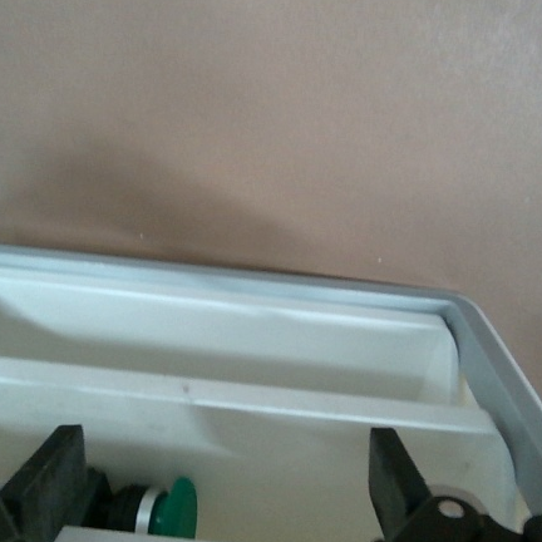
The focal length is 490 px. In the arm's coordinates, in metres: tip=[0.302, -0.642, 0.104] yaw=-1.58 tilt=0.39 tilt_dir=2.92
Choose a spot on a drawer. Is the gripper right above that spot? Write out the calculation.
Drawer: at (192, 365)
Where the gripper would land: (236, 407)
Gap right in the image: about -0.032 m
Gap up in the image: about -0.030 m (measured parallel to the ground, though from here the point appears above the landing spot)
Image right, in the arm's axes = (cos(yaw), sin(yaw)) = (cos(-1.58), sin(-1.58)) = (-0.009, -1.000)
Image up, in the arm's axes = (-sin(yaw), cos(yaw)) = (1.000, -0.009)
Move = gap right * image right + gap up * image up = -0.032 * (-0.009, -1.000) + (-0.030) * (1.000, -0.009) = (-0.030, 0.032) m
Goal = tip + move = (0.302, -0.642) + (-0.030, 0.032) = (0.272, -0.610) m
Length of the move = sqrt((-0.030)^2 + 0.032^2) = 0.044 m
Lined up (within 0.02 m)? 0.044 >= 0.02, so no
